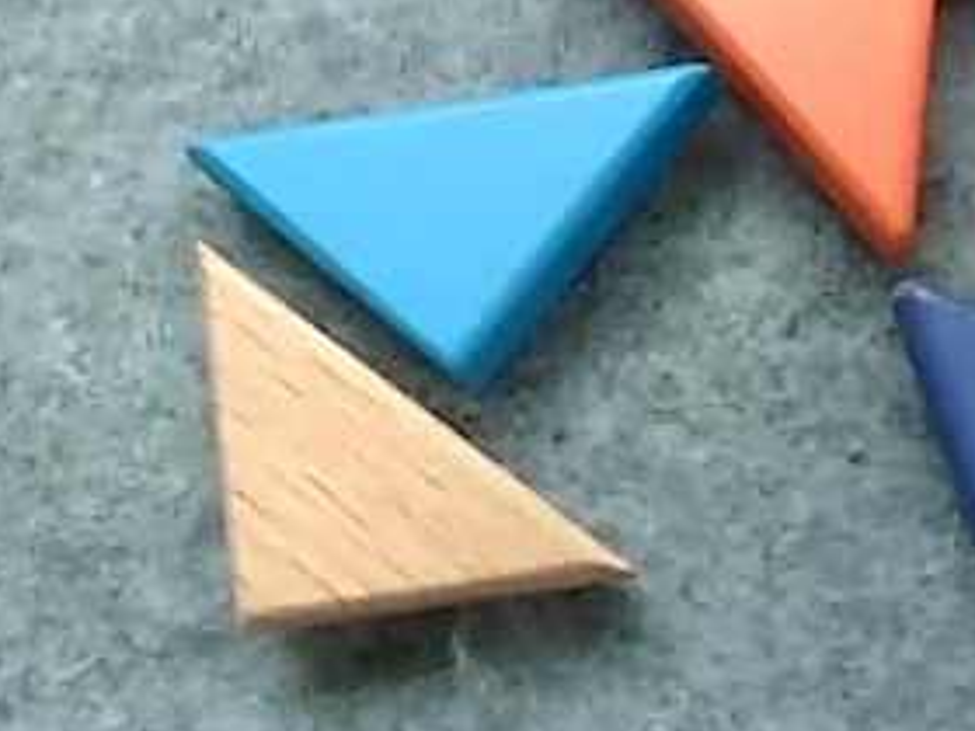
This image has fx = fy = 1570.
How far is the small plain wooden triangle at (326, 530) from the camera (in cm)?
13.7
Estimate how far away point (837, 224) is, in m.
0.139
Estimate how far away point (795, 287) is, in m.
0.140
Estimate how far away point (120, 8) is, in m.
0.152
